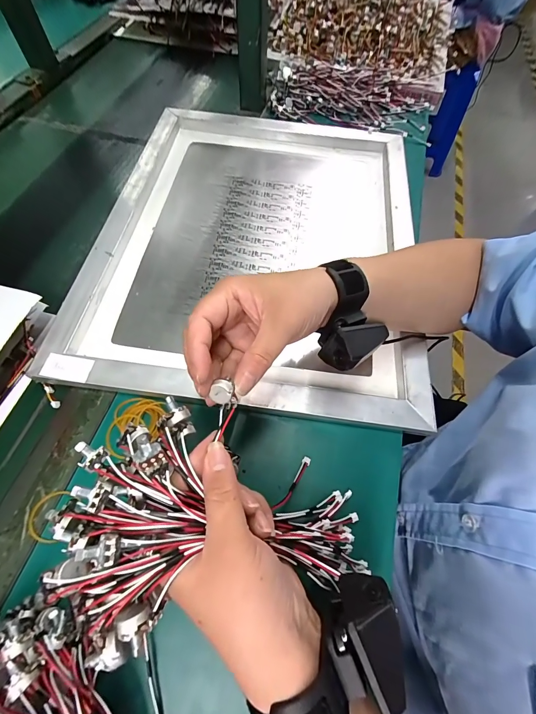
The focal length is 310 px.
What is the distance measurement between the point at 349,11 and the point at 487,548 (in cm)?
94.0

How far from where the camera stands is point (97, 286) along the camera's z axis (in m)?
0.370

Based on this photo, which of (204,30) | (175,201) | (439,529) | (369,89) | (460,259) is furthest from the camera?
(204,30)

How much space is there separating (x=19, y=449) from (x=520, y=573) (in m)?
0.419

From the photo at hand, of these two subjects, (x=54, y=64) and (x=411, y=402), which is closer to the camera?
(x=411, y=402)

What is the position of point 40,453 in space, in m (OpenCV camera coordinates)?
(-0.225, 0.095, 0.302)

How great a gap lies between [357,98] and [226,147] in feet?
0.869

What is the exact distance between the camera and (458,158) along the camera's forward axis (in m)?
1.684

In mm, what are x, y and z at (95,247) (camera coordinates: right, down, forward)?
(-219, -139, 388)

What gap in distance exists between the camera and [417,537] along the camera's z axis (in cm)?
27.3

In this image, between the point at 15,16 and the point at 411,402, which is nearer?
the point at 411,402

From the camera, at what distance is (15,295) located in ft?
1.075

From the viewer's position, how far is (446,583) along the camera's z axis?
21.7 centimetres

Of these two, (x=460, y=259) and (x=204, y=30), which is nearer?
(x=460, y=259)

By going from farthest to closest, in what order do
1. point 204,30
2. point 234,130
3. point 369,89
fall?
1. point 204,30
2. point 369,89
3. point 234,130

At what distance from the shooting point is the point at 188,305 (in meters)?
0.382

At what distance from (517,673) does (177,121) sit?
728mm

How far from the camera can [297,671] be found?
152 mm

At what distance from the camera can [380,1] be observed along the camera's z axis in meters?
0.627

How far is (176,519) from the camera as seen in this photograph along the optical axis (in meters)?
0.178

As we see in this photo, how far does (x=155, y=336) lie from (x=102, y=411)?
99mm

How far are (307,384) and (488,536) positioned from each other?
196mm

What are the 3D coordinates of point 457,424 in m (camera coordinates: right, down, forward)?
(0.187, 0.066, 0.302)
